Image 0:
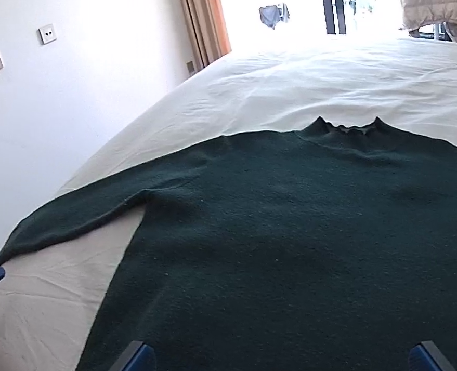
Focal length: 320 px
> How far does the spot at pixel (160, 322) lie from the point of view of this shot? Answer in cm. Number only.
24.5
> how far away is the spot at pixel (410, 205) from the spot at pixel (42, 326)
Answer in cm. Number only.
43.0
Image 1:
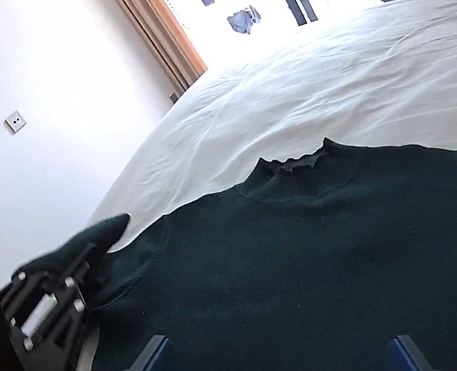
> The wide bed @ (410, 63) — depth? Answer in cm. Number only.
51.5
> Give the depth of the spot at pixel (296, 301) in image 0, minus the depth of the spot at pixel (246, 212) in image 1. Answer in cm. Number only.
-12.4
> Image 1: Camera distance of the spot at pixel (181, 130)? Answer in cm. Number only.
83.2
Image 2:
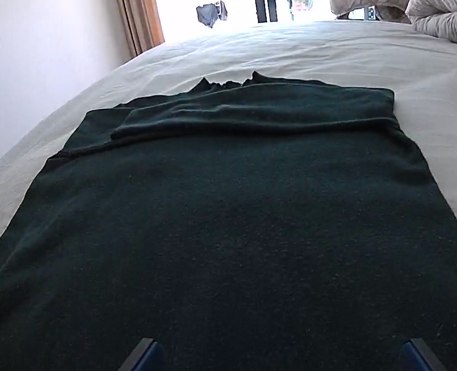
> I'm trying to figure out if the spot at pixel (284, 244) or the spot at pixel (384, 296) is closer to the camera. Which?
spot at pixel (384, 296)
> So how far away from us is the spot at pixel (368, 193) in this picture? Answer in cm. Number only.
24.1
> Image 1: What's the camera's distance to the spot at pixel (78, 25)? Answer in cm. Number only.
175.8
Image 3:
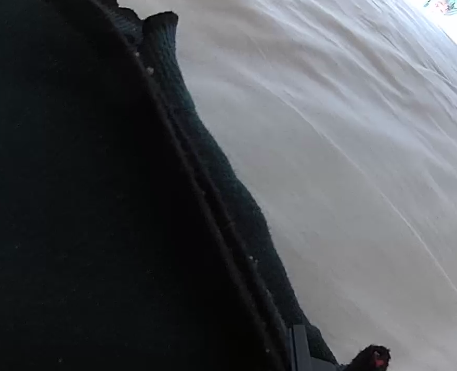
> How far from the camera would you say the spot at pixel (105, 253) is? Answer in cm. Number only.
11.1
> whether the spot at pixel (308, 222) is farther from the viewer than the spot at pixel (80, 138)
yes
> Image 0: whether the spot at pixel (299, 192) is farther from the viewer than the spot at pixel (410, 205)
yes
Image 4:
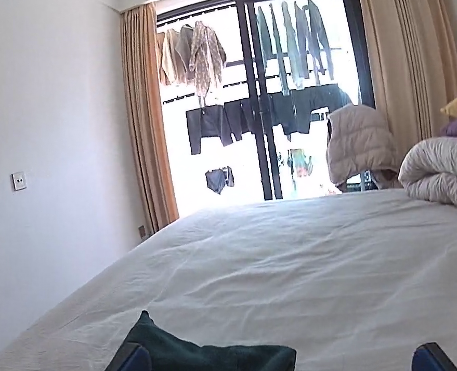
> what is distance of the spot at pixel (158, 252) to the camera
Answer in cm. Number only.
103.4
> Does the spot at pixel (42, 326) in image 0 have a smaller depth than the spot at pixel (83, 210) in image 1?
yes
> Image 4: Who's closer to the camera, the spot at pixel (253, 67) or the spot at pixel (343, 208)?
spot at pixel (343, 208)
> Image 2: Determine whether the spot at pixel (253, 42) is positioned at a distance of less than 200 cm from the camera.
yes
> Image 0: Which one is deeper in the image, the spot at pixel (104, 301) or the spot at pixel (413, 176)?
spot at pixel (413, 176)
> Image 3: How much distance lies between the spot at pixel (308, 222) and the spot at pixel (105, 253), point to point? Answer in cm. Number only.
10.0
